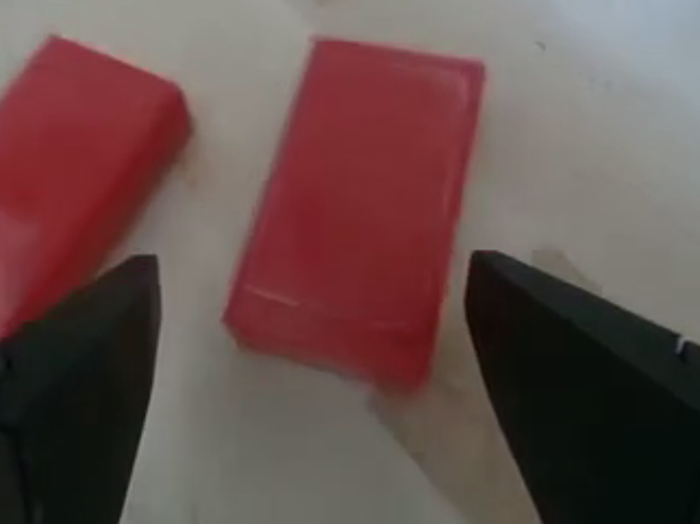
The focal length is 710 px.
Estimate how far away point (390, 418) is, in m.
0.12
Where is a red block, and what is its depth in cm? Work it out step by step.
Position in the image: (357, 205)
Edges: (321, 367), (392, 48)
Span in the image = sqrt((392 - 321)^2 + (367 - 48)^2) = 327 px
Physical span ≈ 6.2 cm
Distance from the camera = focal length * physical span / span in the image = 710 * 6.2 / 327 = 13.5 cm
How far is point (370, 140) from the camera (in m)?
0.13
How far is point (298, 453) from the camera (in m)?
0.12
